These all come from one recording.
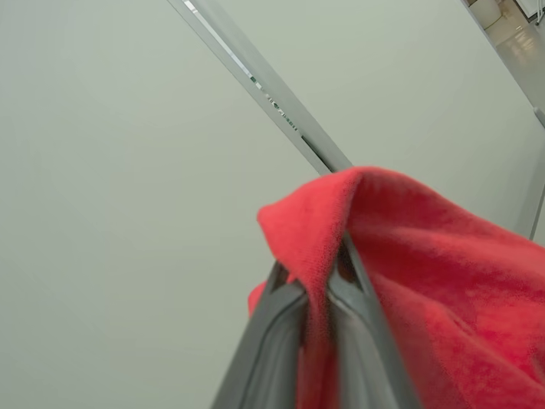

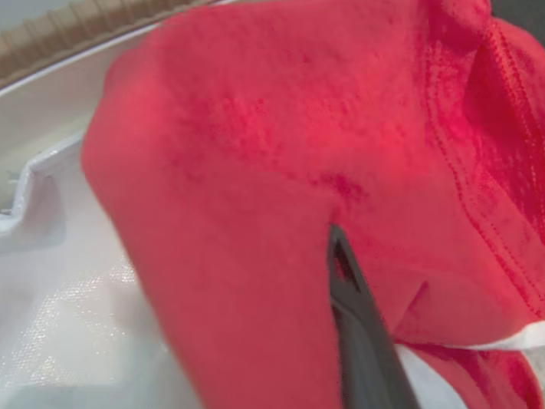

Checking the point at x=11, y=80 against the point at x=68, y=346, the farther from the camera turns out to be the point at x=68, y=346.
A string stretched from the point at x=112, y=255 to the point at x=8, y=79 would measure 9.7 cm.
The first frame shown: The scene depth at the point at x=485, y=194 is 92.1 cm.
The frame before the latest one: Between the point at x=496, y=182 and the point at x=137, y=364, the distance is 95.1 cm.
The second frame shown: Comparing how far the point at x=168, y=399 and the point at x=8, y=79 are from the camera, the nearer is the point at x=8, y=79.
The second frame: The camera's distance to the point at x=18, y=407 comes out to 17.1 cm.
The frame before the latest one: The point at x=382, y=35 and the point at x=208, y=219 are 63.0 cm apart.
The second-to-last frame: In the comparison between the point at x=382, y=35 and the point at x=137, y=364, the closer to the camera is the point at x=137, y=364.
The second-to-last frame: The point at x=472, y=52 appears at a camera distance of 103.4 cm.
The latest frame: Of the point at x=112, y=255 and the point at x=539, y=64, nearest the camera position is the point at x=539, y=64.
